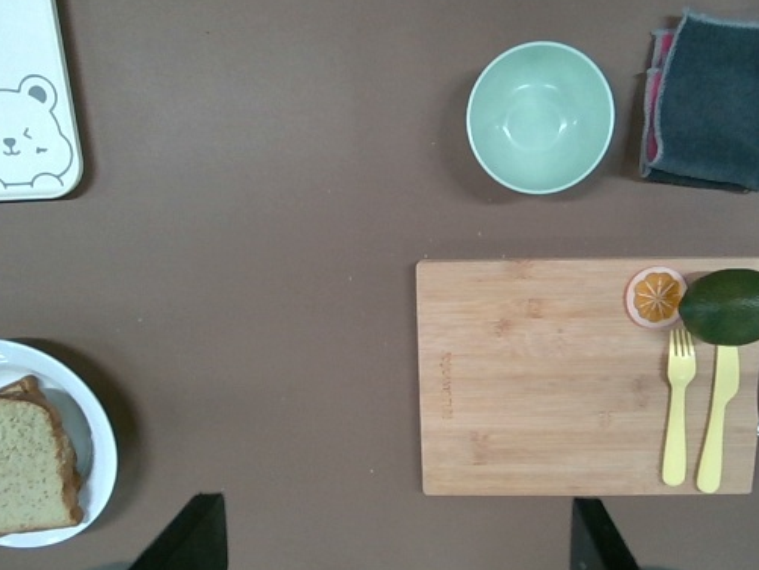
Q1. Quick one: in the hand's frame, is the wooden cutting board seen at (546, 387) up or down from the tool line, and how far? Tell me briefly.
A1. Shift 7.3cm down.

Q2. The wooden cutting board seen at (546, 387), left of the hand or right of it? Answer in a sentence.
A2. Compared with the jaws, the wooden cutting board seen at (546, 387) is off to the right.

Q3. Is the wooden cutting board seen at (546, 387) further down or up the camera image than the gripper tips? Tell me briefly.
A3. In the camera image, the wooden cutting board seen at (546, 387) appears further up.

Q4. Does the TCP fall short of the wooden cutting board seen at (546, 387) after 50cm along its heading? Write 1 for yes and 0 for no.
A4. 0

